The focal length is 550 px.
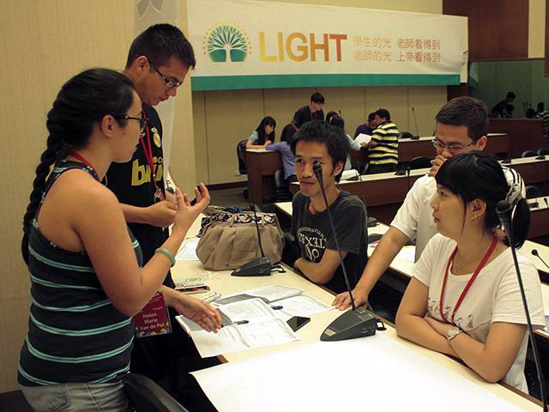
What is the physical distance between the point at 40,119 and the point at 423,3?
9.80m

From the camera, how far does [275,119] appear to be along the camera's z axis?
31.3 ft

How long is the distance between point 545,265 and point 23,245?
2.26m

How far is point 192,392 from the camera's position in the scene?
232cm

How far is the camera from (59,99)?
1.20 m

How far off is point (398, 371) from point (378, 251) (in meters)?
0.72

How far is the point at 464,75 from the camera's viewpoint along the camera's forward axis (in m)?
10.9

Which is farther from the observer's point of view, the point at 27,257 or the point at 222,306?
the point at 222,306

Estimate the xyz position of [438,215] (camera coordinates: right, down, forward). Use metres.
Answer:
(0.44, 0.03, 1.47)

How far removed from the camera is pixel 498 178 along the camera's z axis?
4.63 ft

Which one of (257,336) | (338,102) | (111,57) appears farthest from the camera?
(338,102)

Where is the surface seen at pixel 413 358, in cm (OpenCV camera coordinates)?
(37, 40, 146)

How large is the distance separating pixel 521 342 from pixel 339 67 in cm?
846

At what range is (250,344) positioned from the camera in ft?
5.25

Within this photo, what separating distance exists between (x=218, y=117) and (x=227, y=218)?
6.82 meters

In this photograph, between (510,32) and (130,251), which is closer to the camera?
(130,251)

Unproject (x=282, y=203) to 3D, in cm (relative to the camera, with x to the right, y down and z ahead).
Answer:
(7, -2, 444)

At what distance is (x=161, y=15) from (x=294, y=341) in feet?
5.05

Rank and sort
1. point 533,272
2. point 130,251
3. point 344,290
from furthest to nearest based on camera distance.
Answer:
1. point 344,290
2. point 533,272
3. point 130,251

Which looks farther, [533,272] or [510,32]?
[510,32]

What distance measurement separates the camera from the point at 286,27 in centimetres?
871

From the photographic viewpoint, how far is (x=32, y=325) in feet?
3.92

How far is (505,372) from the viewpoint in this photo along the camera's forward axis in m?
1.31
